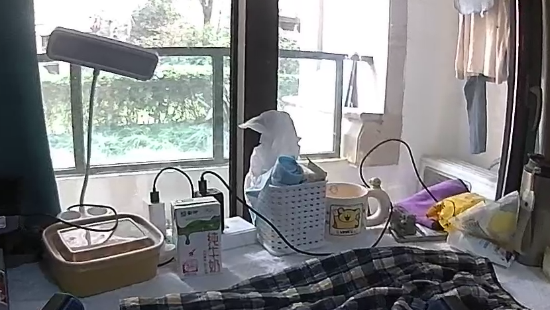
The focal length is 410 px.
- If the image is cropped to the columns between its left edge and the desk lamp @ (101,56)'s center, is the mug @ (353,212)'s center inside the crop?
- no
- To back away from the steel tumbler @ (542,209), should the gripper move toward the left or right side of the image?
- left
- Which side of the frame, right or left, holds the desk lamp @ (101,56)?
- left
